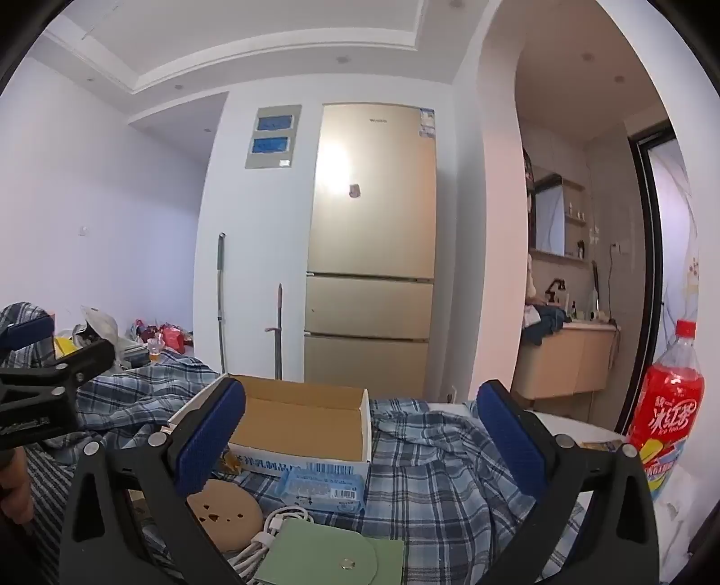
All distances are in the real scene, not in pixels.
point column 398, row 297 distance from point column 359, row 508 - 0.93 meters
point column 398, row 297 depth estimate - 1.09 meters
point column 542, row 231 distance from viewpoint - 1.56 meters
